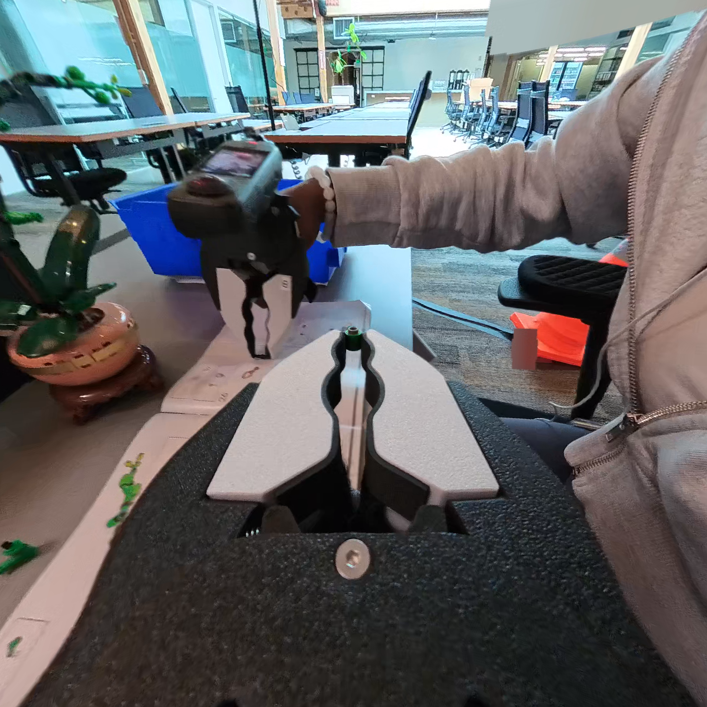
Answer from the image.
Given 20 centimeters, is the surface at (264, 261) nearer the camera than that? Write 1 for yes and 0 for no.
0
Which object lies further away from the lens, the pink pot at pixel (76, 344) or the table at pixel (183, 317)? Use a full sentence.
Ranking the pink pot at pixel (76, 344) and the table at pixel (183, 317) by depth, the farther comes out as the table.
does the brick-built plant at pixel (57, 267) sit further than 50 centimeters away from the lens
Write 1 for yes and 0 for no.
0
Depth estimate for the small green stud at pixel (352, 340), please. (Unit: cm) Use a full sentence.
The small green stud at pixel (352, 340) appears at a camera distance of 13.3 centimeters.
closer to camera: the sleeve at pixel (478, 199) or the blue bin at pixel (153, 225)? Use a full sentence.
Checking the sleeve at pixel (478, 199) against the blue bin at pixel (153, 225), the one with less depth is the sleeve.
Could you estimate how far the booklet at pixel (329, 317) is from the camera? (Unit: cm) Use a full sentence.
In camera coordinates, the booklet at pixel (329, 317) has a depth of 36.8 centimeters.
